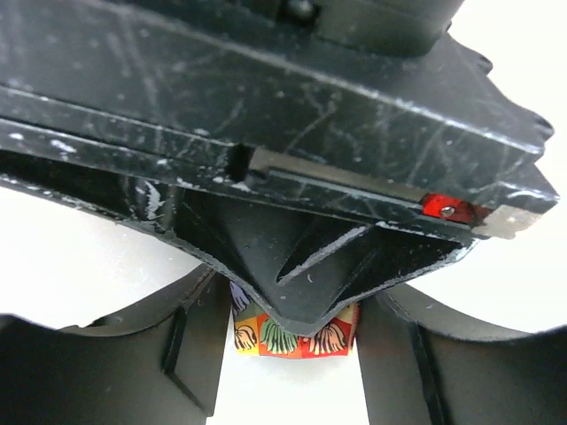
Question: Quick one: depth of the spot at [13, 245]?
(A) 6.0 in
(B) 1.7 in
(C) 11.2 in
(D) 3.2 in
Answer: A

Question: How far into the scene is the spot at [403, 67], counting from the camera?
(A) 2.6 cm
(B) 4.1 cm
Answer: B

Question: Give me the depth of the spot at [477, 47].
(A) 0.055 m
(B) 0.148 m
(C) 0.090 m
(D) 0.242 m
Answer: B

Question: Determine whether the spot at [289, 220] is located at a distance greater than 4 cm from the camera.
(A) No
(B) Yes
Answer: B

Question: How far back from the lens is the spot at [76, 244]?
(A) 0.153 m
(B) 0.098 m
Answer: A

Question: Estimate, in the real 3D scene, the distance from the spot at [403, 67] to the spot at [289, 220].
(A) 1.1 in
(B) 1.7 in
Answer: B

